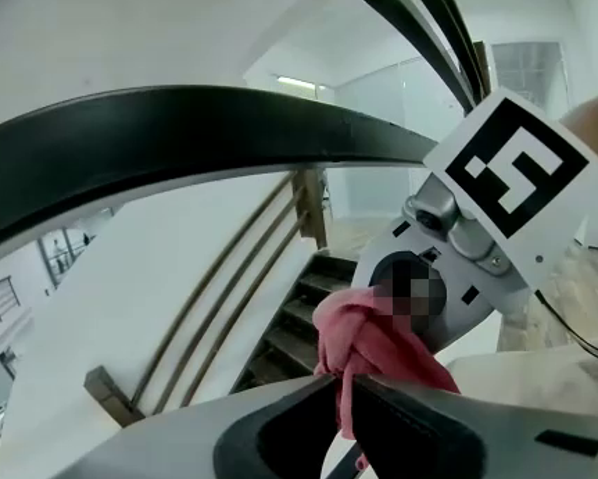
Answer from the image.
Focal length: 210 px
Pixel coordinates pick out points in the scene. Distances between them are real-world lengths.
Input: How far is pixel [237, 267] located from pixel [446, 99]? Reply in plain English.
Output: The Euclidean distance from pixel [237, 267] to pixel [446, 99] measures 3.275 m.
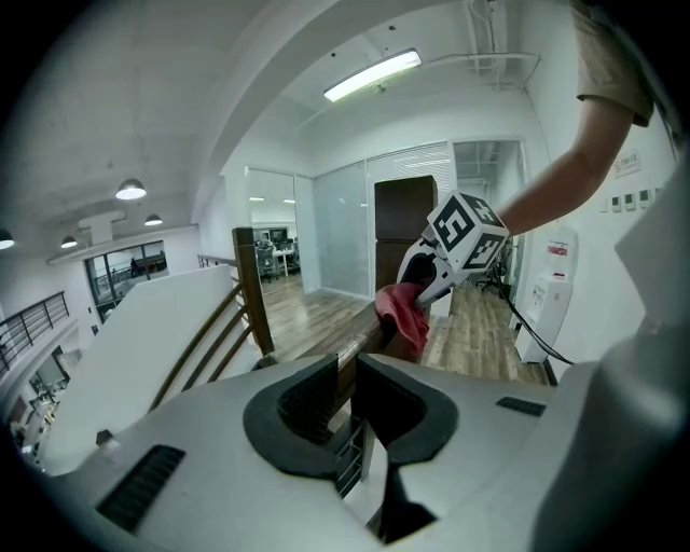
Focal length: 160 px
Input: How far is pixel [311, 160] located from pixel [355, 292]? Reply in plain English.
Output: The Euclidean distance from pixel [311, 160] to pixel [355, 292] measures 2.946 m.
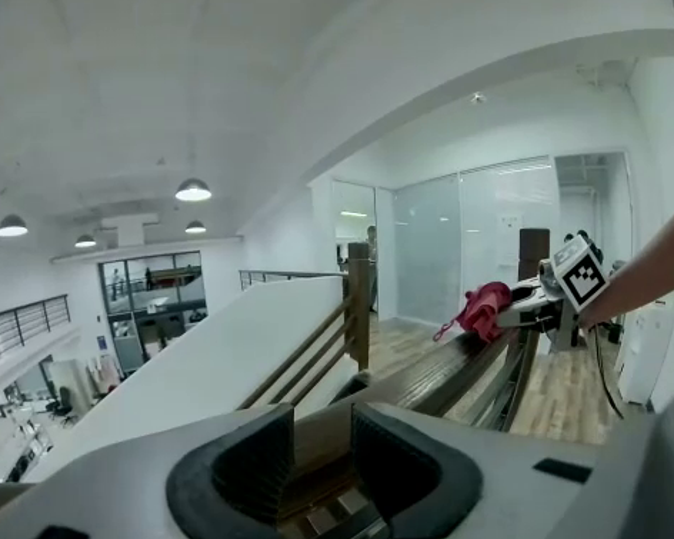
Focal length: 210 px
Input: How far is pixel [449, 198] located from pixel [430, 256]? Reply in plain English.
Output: The Euclidean distance from pixel [449, 198] to pixel [430, 256] measures 0.989 m.
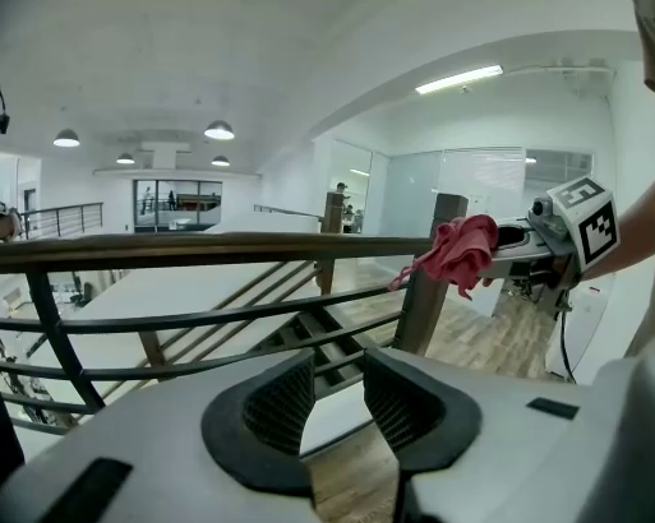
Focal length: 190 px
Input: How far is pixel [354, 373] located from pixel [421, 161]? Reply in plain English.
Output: The Euclidean distance from pixel [354, 373] to pixel [421, 161] measures 3.610 m.
